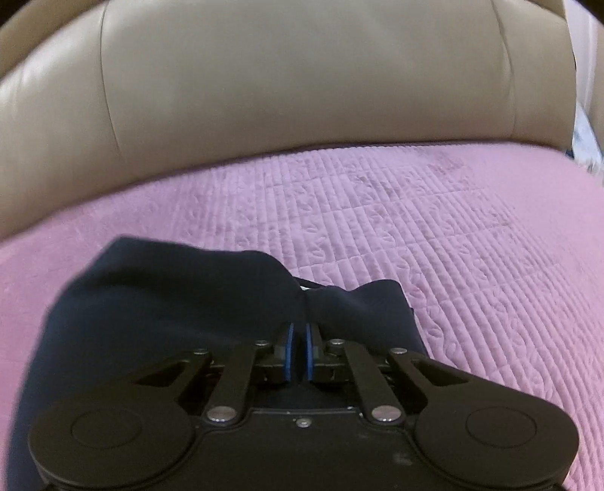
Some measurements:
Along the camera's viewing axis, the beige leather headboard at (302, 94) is 328 millimetres out.
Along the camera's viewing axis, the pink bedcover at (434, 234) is 244 millimetres out.
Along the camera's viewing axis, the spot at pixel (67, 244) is 300 millimetres out.
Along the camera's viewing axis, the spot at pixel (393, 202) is 285 millimetres out.
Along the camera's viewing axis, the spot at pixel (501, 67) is 302 millimetres out.
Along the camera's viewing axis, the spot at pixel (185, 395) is 63 millimetres out.
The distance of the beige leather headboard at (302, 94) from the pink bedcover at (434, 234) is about 249 millimetres.
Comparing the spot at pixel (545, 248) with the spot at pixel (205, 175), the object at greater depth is the spot at pixel (205, 175).
